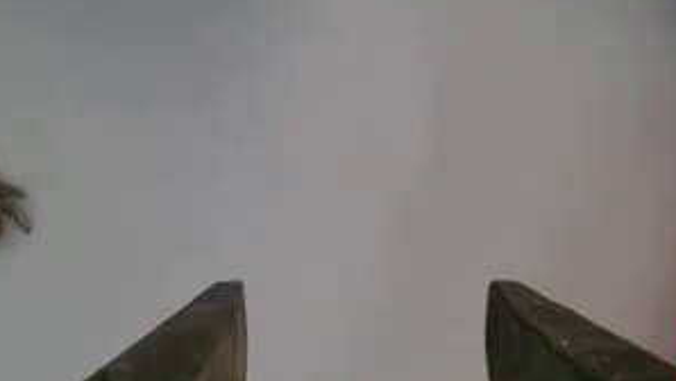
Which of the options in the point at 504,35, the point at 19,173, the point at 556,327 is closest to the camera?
the point at 556,327

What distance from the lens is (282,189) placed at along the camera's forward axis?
0.690 ft

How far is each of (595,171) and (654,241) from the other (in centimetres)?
3.0

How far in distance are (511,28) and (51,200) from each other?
0.488 ft

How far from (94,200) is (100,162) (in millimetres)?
11

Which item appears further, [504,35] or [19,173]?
[504,35]

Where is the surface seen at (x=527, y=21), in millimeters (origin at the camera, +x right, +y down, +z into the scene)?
(60, -54, 239)

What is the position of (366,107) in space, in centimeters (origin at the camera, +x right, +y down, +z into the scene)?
(0.8, -2.5, 22.0)

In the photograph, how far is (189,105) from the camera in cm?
20.5

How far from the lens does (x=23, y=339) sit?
0.186 metres

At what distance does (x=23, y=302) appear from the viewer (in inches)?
7.38

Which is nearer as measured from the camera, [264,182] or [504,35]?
[264,182]

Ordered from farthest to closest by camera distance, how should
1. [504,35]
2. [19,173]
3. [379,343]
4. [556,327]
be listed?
1. [504,35]
2. [379,343]
3. [19,173]
4. [556,327]

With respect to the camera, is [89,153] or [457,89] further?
[457,89]

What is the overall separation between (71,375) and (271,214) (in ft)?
0.225

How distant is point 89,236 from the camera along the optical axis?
19.4 centimetres

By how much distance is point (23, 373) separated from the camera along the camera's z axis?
185 millimetres

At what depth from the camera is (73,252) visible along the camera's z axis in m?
0.192

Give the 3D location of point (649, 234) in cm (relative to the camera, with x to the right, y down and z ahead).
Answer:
(10.0, 1.4, 24.3)

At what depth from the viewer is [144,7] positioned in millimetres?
205

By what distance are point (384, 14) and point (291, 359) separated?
10.6cm

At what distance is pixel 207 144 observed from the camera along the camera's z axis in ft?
0.674

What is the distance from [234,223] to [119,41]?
6.0 centimetres
